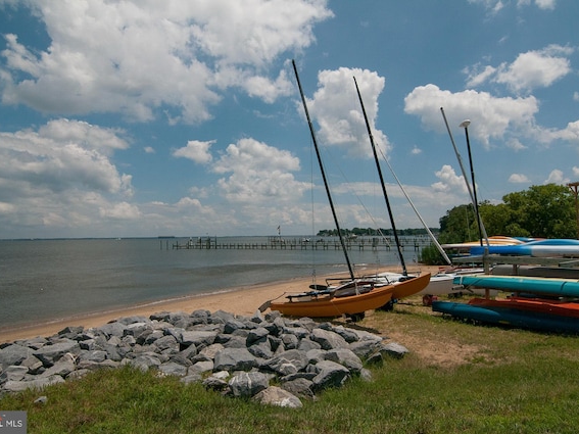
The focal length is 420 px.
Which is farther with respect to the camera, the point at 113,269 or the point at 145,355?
the point at 113,269

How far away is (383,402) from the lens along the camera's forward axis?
598cm

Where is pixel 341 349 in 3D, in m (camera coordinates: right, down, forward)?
(1.07, 2.73, 8.62)

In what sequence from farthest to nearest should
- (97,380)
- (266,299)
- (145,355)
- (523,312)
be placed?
(266,299) > (523,312) > (145,355) > (97,380)

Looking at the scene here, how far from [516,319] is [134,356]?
9.85 m

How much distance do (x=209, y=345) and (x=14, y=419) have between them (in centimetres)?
469

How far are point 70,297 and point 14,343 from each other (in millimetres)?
18173

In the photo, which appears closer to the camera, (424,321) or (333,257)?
(424,321)

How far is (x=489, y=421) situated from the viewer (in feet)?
15.9

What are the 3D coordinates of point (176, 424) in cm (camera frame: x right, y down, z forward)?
(-136, 248, 499)

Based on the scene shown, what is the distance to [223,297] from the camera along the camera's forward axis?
81.3 ft

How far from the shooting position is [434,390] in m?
6.77

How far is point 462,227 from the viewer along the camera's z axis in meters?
53.5

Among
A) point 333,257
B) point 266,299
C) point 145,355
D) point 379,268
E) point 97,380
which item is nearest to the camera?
point 97,380

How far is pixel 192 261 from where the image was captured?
66816 mm

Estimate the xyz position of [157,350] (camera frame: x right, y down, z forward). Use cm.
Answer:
(-294, 299, 928)

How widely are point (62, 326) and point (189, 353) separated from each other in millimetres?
12283

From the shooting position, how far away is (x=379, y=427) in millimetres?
4742

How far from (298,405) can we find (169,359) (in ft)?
12.3

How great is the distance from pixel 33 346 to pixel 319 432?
28.1 ft

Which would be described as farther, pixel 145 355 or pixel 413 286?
pixel 413 286

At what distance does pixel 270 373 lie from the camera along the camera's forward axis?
7677 mm

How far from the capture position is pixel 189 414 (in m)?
5.28
